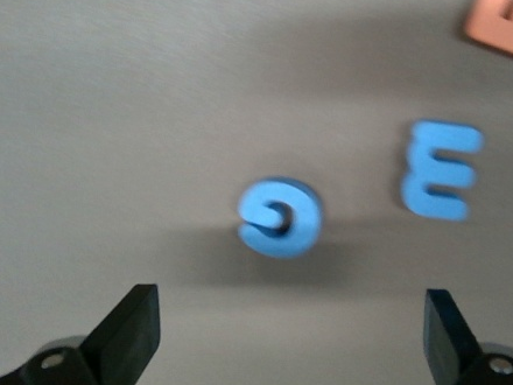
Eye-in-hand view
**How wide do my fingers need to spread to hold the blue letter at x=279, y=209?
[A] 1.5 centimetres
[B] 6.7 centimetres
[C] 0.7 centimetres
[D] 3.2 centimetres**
D

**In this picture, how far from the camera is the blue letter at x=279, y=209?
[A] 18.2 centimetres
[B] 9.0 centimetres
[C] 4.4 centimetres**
A

